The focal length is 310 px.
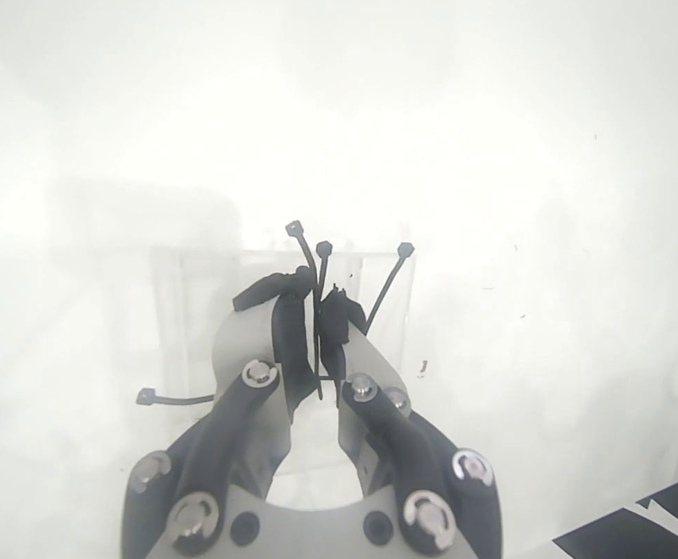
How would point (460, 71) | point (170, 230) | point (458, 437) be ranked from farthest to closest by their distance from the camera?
point (458, 437)
point (460, 71)
point (170, 230)

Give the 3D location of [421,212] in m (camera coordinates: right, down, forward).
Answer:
(0.043, -0.034, 0.174)

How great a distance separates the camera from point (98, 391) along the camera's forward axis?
134 millimetres

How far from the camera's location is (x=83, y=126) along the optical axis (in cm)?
12.0

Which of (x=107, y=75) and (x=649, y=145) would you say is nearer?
(x=107, y=75)

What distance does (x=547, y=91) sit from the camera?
0.615ft

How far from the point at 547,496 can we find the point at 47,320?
1.229 ft

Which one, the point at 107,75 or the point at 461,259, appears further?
the point at 461,259

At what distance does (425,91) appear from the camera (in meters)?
0.16

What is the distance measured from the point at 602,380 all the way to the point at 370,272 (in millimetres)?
228

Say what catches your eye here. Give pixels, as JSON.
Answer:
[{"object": "black zip tie", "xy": [316, 346]}, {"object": "clear holder", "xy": [191, 311]}]

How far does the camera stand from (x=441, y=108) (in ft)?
0.55

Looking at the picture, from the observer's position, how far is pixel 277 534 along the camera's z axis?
0.167 feet

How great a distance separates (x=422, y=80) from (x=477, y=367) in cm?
16.9

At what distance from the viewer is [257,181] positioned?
0.14 m

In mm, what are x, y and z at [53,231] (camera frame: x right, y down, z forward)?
(-116, -19, 121)

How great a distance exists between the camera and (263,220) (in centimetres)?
14.7

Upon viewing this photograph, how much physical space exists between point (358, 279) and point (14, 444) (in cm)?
18.0
